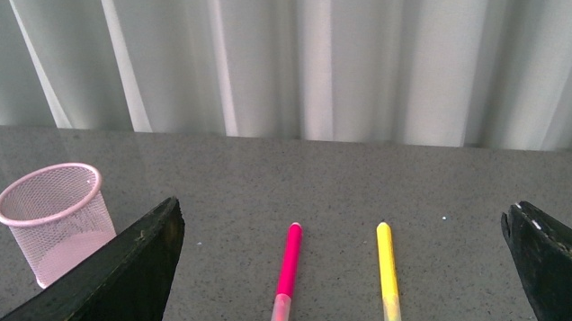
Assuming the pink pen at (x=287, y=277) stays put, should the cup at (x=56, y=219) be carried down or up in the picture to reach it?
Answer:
down
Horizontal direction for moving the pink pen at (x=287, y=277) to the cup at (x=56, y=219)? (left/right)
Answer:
left
